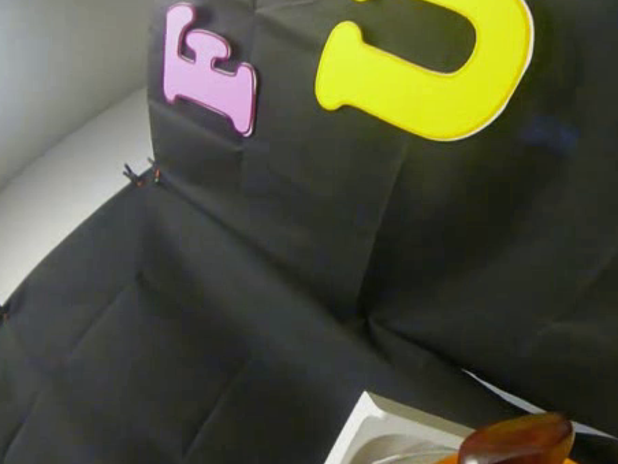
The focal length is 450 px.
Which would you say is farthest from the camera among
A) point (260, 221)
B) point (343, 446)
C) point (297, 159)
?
point (260, 221)

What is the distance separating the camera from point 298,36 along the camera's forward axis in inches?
25.01

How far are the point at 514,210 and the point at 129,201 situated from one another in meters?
0.95

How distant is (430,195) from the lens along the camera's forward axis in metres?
0.63

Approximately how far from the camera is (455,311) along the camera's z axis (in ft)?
2.35

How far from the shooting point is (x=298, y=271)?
0.92 m

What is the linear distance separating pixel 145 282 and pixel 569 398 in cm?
96.0

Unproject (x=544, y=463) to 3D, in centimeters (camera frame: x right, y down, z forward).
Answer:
(4.5, 5.6, 7.0)

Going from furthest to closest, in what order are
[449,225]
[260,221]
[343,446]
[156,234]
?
[156,234]
[260,221]
[449,225]
[343,446]

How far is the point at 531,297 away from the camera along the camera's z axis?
60.6 cm

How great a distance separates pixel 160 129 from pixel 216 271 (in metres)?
0.39

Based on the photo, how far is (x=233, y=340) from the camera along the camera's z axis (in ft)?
3.05

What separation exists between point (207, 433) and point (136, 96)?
2.822 ft

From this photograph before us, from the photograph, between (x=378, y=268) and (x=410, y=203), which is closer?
(x=410, y=203)

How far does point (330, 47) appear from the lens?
60.6cm

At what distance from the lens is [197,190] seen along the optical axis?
3.274 ft

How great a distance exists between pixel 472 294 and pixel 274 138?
45.7 cm

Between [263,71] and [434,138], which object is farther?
[263,71]

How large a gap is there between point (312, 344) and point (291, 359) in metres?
0.06

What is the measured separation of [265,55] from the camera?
69.0 centimetres

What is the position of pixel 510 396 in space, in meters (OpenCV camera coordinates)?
(0.385, 0.379, 0.757)

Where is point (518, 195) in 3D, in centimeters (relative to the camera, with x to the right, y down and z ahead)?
(27.7, -6.0, 53.8)

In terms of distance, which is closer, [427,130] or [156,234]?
[427,130]
